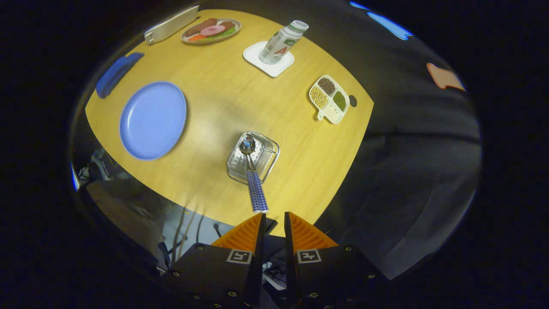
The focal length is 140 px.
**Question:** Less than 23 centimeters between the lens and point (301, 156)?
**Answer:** No.

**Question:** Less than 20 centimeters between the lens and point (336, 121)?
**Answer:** No.

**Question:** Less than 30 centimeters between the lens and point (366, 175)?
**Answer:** No.

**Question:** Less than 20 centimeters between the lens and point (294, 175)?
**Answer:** No.

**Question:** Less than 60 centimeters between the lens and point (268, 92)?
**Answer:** Yes.

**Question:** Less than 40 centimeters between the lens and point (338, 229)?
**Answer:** No.

